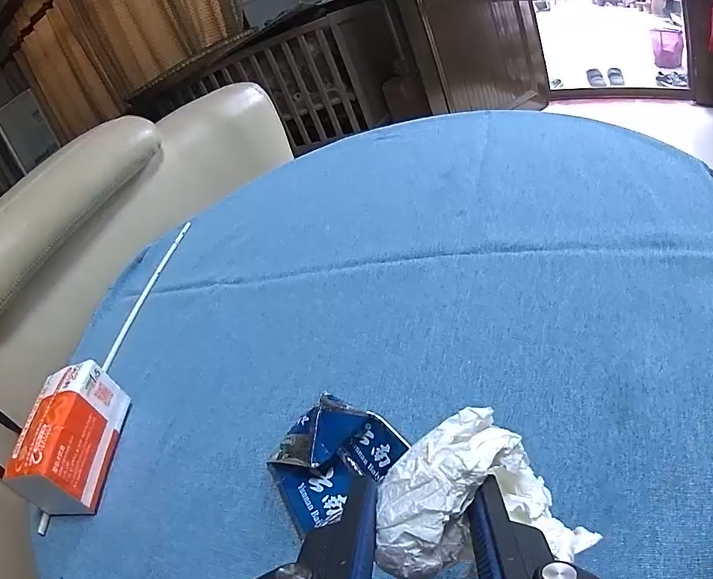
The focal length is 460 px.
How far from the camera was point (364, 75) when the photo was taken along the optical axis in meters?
2.06

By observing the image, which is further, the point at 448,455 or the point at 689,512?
the point at 689,512

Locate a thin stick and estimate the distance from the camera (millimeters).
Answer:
(146, 300), 610 millimeters

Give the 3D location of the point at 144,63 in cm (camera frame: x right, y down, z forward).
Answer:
(-162.7, -176.1, 292.3)

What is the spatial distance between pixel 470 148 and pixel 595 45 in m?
2.68

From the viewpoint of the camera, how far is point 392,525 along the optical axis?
0.331 ft

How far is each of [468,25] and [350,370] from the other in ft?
6.68

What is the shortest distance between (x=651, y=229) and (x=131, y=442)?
0.52 m

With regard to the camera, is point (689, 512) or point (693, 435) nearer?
point (689, 512)

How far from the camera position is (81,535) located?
31.4 cm

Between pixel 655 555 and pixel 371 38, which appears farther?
pixel 371 38

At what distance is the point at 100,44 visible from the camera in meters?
2.85

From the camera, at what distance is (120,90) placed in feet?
10.27

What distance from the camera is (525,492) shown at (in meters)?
0.11

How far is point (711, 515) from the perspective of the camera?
161mm

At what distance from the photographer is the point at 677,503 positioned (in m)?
0.17

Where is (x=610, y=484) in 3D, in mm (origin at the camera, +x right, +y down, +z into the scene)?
(135, 101, 201)

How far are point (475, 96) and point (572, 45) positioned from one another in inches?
46.68
